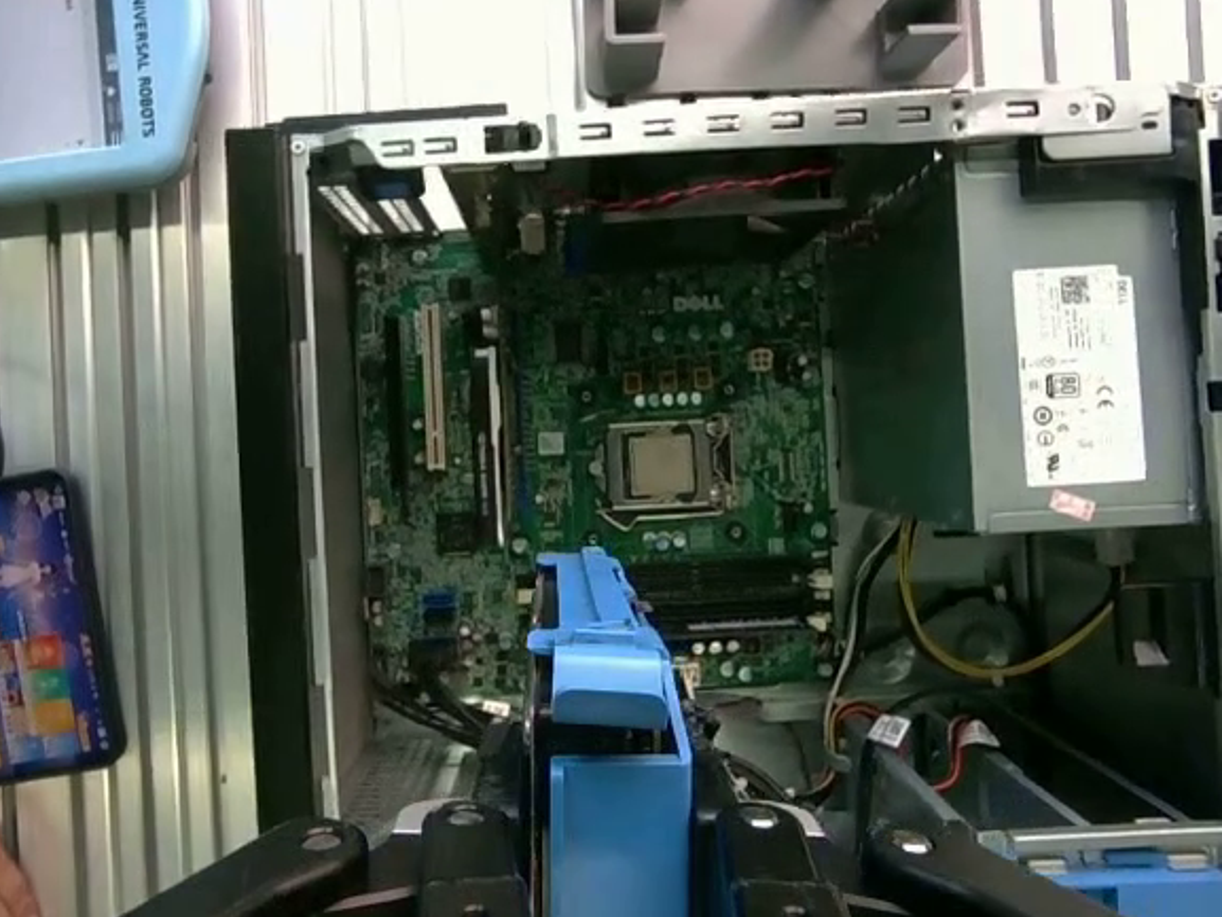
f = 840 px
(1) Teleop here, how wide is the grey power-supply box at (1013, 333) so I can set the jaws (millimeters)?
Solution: Approx. 158 millimeters
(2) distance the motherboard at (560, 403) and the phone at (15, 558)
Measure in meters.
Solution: Approx. 0.308 meters
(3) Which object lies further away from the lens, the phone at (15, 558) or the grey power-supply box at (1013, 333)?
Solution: The phone
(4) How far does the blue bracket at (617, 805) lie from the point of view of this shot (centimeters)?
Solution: Approx. 12.4 centimeters
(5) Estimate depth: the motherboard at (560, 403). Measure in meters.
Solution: Approx. 0.441 meters
